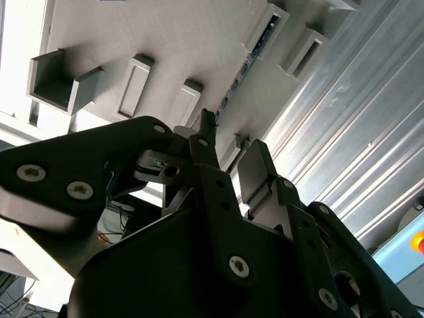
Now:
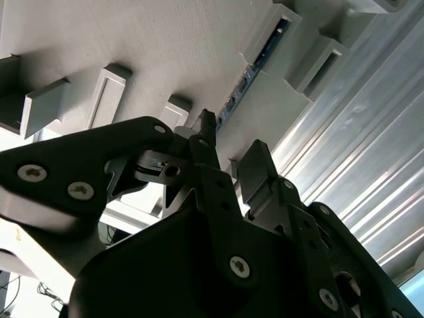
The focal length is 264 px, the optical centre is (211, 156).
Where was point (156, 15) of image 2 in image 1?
[174, 14]
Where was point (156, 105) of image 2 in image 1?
[173, 87]
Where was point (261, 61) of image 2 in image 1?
[258, 49]
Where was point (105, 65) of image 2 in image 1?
[133, 55]
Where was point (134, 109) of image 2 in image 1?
[155, 92]
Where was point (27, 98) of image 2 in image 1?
[75, 82]
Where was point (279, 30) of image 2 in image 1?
[271, 24]
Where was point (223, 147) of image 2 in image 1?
[228, 124]
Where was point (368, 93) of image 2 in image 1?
[350, 75]
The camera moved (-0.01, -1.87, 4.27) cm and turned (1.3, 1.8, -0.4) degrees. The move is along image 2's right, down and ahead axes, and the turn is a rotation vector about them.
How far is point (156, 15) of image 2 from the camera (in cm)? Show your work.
In image 1: (174, 14)
Lens distortion: small
With the camera's turn undone = (174, 14) rotated by (-1.3, -1.8, 0.4) degrees = (167, 21)
Shift in x = 167 - 156 = 11 px
Pixels from centre = 167 - 211 = -44 px
Depth = (focal length * move right - pixels from centre * move ahead) / shift = (264 * (-0.01) - (-44) * 4.27) / 11 = (-2.64 - (-187.88)) / 11 = 185.24 / 11 = 16.8 cm
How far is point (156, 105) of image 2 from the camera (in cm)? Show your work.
In image 1: (173, 87)
Lens distortion: small
With the camera's turn undone = (173, 87) rotated by (-1.3, -1.8, 0.4) degrees = (165, 93)
Shift in y = 93 - 105 = -12 px
Pixels from centre = 93 - 156 = -63 px
Depth = (focal length * move down - pixels from centre * move ahead) / shift = (264 * (-1.87) - (-63) * 4.27) / (-12) = (-493.68 - (-269.01)) / (-12) = -224.67 / (-12) = 18.7 cm
